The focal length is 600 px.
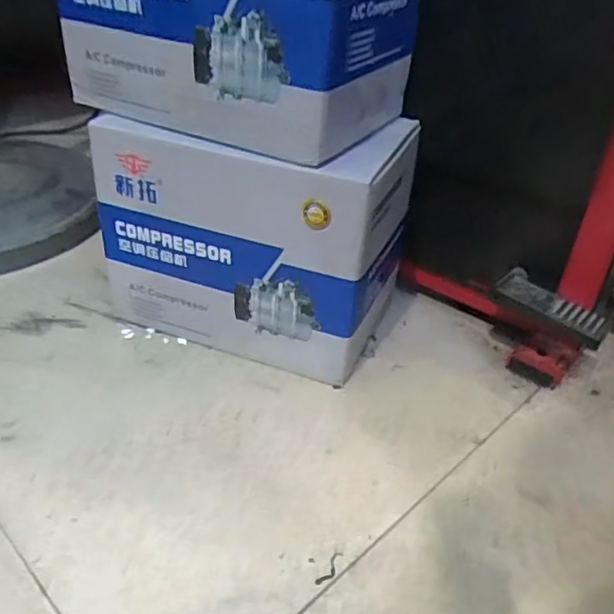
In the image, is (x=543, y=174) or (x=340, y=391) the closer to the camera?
(x=340, y=391)

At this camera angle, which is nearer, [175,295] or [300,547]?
[300,547]

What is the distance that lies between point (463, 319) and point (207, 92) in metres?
0.398

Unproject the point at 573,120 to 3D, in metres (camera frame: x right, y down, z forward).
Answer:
(0.292, -0.204, 0.660)

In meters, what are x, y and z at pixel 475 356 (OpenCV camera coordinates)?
(0.188, 0.055, 0.672)

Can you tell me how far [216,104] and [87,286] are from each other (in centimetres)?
32.4

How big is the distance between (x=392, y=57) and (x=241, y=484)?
40.2cm

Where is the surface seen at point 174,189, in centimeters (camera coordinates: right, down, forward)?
(-12.1, -10.8, 55.2)

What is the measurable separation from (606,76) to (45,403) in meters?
0.650

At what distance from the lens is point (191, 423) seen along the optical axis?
54.6 cm

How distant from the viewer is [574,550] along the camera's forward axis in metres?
0.464

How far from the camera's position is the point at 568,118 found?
660 millimetres

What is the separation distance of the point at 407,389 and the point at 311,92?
307 millimetres

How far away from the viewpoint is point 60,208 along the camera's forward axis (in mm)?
808

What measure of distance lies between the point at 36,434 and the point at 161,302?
180mm

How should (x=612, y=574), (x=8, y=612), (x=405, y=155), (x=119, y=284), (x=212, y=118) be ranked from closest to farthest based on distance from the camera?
(x=8, y=612) → (x=612, y=574) → (x=212, y=118) → (x=405, y=155) → (x=119, y=284)

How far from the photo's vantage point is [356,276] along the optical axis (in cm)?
53.6

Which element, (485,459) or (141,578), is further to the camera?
(485,459)

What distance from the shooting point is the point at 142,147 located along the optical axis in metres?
0.542

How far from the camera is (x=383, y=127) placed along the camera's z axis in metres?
0.589

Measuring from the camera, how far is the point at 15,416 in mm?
537

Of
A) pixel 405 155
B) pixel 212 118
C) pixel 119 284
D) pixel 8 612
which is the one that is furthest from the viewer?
pixel 119 284

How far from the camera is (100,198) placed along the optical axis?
0.593 meters
